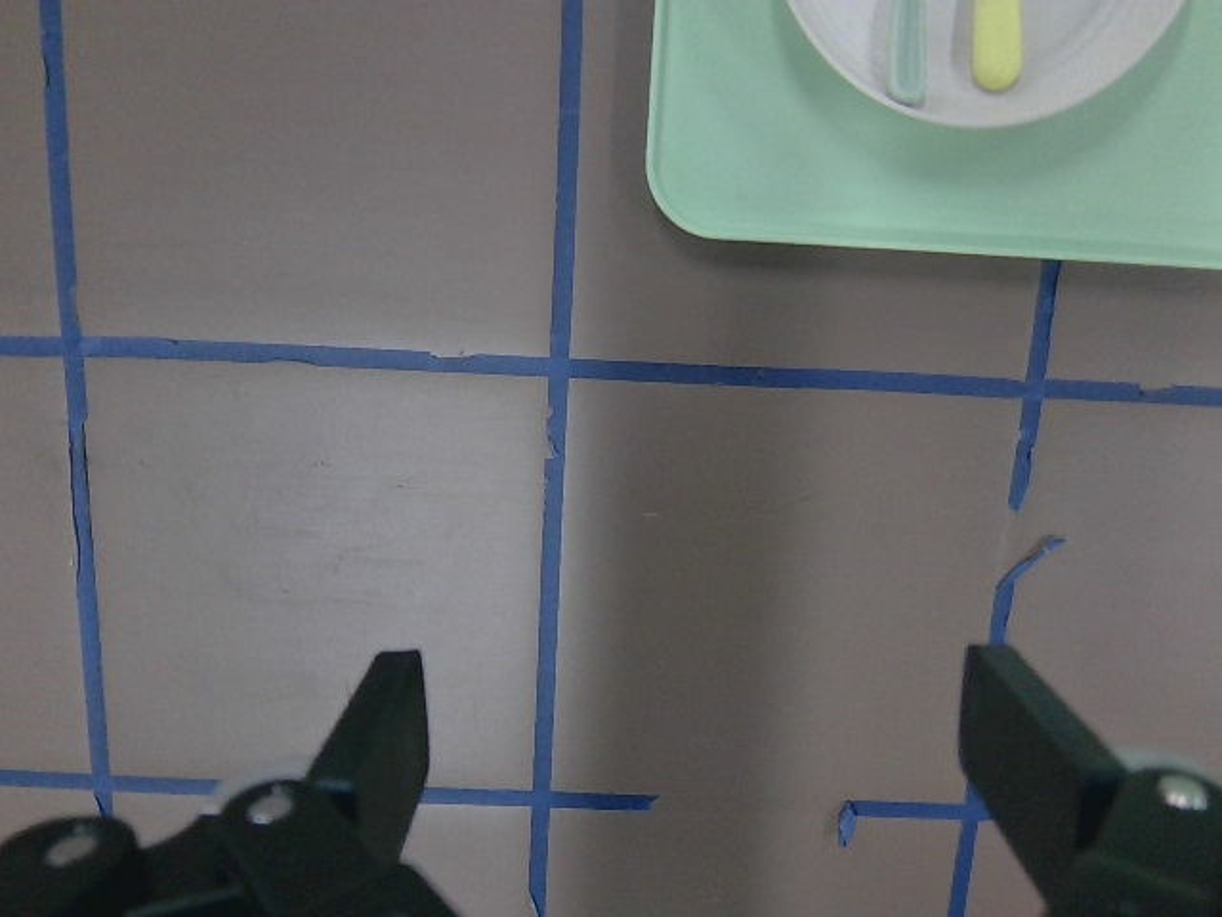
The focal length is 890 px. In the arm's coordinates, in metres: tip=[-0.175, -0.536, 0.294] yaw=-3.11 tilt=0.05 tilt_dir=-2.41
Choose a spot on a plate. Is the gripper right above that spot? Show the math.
Plate: pixel (1079, 42)
Going straight down, the gripper lands at: (640, 431)
Gap right in the picture ≈ 0.206 m
Gap up in the picture ≈ 0.181 m
Picture right, in the arm's axes = (cos(yaw), sin(yaw)) = (cos(-3.11), sin(-3.11)) = (-1.000, -0.032)
Picture up, in the arm's axes = (-sin(yaw), cos(yaw)) = (0.032, -1.000)
Move = gap right · picture right + gap up · picture up = 0.206 · (-1.000, -0.032) + 0.181 · (0.032, -1.000) = (-0.200, -0.188) m
Target = tip + move = (-0.175, -0.536) + (-0.200, -0.188) = (-0.375, -0.724) m
Distance to move = √((-0.200)² + (-0.188)²) = 0.274 m
Lined up (within 0.02 m)? 0.274 ≥ 0.02, so no
